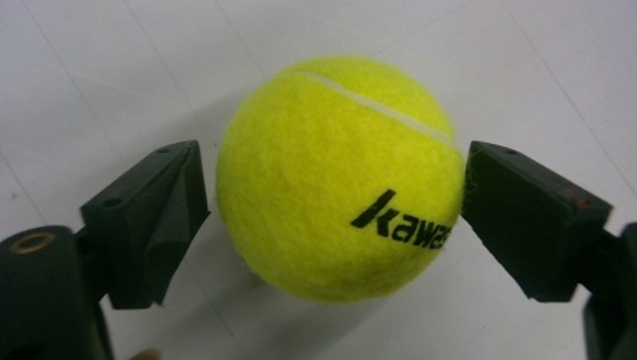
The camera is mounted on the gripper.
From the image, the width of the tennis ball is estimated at 5.4 cm.
